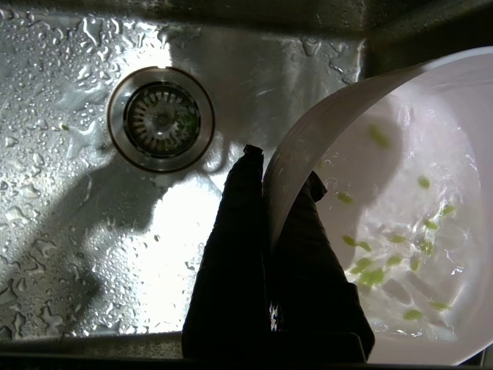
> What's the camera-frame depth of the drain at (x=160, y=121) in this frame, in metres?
The camera sees the drain at (x=160, y=121) at a depth of 0.398 m.
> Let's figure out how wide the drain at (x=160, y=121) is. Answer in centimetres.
The width across the drain at (x=160, y=121) works out to 12.2 cm.
